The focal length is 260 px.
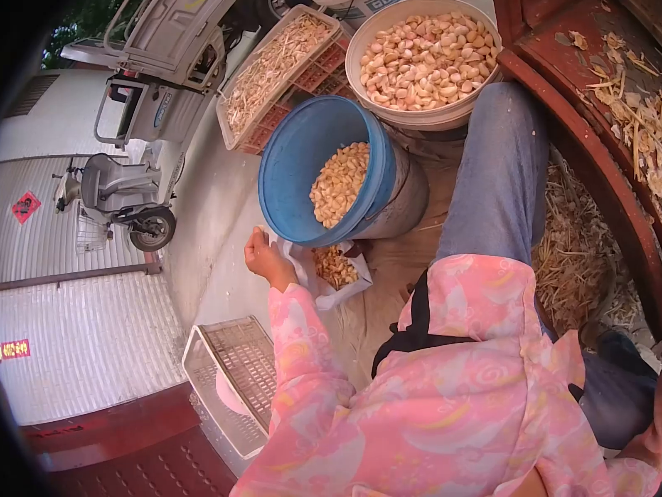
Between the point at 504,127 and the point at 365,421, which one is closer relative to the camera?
the point at 365,421

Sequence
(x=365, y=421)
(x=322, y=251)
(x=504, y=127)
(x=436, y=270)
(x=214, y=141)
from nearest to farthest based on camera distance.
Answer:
(x=365, y=421), (x=504, y=127), (x=436, y=270), (x=322, y=251), (x=214, y=141)

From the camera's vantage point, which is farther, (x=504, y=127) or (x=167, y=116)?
(x=167, y=116)

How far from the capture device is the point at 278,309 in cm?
37.9

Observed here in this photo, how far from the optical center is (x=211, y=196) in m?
1.34

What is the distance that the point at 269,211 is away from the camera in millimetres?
563

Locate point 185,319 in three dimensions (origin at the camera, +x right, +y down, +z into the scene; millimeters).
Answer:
(-1011, 465, 1492)

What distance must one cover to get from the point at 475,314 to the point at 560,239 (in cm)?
43.3

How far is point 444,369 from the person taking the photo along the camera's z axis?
7.39 inches

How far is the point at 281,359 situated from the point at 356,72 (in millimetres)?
542

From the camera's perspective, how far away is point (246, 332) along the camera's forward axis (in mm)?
970

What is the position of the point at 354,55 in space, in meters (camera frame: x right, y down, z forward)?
(0.032, -0.397, 0.415)

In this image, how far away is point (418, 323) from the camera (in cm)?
31.8

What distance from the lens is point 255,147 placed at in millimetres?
780

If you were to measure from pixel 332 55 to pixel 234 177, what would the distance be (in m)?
0.84

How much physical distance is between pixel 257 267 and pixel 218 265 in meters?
0.97

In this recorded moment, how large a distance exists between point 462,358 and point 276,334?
0.904 ft

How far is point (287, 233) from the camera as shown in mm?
551

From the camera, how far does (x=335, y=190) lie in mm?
653

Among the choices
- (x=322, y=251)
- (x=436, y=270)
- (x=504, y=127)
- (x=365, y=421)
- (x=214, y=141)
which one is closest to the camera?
(x=365, y=421)

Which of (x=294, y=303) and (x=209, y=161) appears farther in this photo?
(x=209, y=161)

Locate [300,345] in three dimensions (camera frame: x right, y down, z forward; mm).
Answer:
(-48, 139, 350)

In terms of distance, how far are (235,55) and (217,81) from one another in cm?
73.6
